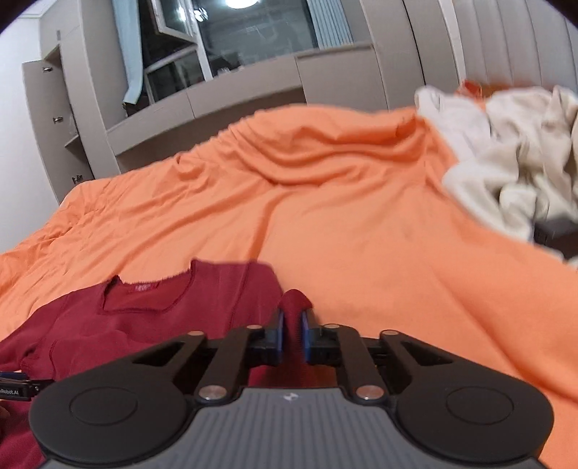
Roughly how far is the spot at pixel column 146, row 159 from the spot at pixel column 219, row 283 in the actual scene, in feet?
6.0
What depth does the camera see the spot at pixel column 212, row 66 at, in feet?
6.0
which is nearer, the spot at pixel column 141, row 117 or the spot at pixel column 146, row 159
spot at pixel column 141, row 117
